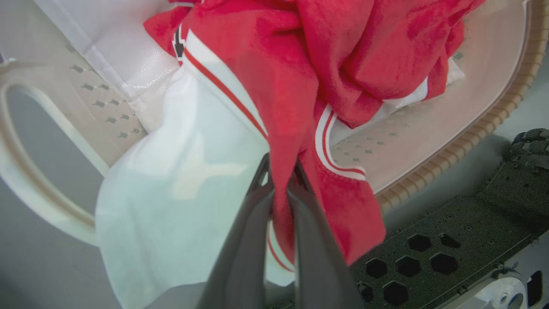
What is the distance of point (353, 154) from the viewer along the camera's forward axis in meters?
0.182

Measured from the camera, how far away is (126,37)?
0.501 ft

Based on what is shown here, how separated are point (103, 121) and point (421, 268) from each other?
334 mm

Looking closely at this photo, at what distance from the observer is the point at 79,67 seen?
127 mm

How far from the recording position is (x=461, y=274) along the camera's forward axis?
20.4 centimetres

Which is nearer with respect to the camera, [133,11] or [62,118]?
[62,118]

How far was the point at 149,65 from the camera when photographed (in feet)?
0.570

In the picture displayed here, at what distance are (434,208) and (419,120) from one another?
21.9cm

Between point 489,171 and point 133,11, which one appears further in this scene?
point 489,171

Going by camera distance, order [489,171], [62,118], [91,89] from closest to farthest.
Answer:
[62,118] < [91,89] < [489,171]

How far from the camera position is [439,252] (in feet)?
0.776

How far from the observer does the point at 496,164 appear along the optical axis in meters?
0.317

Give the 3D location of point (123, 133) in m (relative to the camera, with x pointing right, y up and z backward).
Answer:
(-0.105, 0.009, -0.141)

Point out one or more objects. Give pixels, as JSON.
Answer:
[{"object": "red clothing", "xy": [343, 56]}]

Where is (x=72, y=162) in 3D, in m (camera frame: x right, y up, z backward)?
(-0.257, -0.021, -0.250)

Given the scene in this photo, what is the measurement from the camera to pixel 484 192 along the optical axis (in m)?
0.303

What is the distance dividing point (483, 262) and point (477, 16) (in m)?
0.236
